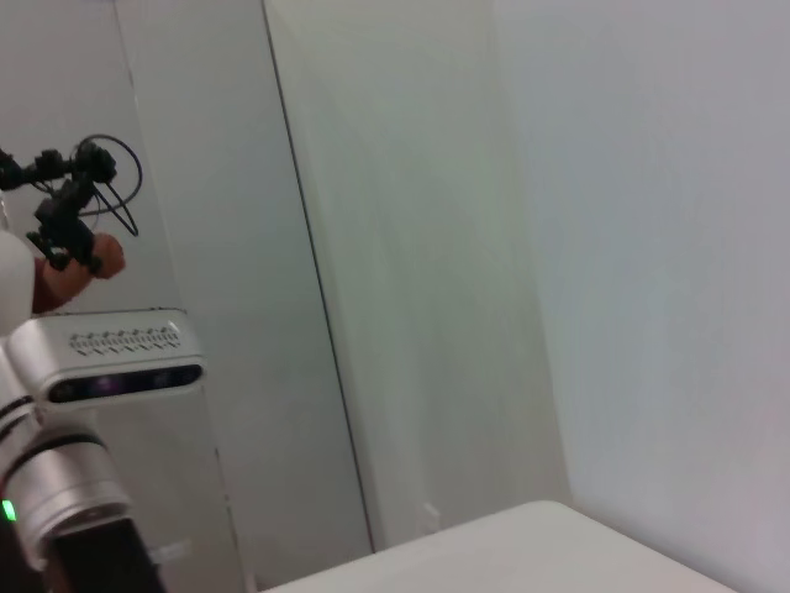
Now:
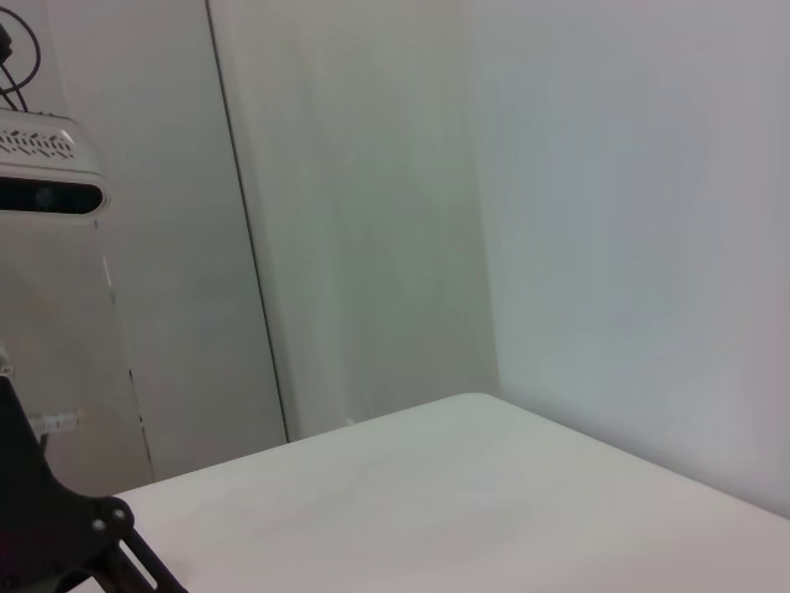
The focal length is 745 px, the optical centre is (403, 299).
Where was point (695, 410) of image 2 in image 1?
[755, 534]
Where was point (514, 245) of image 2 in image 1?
[575, 361]
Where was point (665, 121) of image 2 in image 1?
[707, 266]
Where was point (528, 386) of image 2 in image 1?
[597, 496]
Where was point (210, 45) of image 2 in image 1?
[290, 153]
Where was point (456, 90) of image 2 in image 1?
[516, 213]
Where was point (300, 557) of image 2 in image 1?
out of view
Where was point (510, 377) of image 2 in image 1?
[579, 485]
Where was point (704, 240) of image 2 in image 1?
[751, 376]
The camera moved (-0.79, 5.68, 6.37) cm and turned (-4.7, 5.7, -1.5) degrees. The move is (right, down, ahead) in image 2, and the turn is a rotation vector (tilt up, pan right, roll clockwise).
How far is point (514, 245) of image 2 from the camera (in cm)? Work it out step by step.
Match in image 1: (575, 361)
Lens distortion: small
Without the rotation = (575, 361) rotated by (4.7, -5.7, 1.5) degrees = (497, 303)
Shift in y = 303 - 245 = 58 px
Pixels from centre = 303 - 299 = 4 px
Depth = (focal length * move down - pixels from centre * move ahead) / shift = (745 * 5.68 - 4 * 6.37) / 58 = (4231.6 - 25.48) / 58 = 4206.12 / 58 = 72.5 cm
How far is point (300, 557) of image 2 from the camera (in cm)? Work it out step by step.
Match in image 1: out of view, so can't triangulate
Depth by eye ≈ 52.7 cm
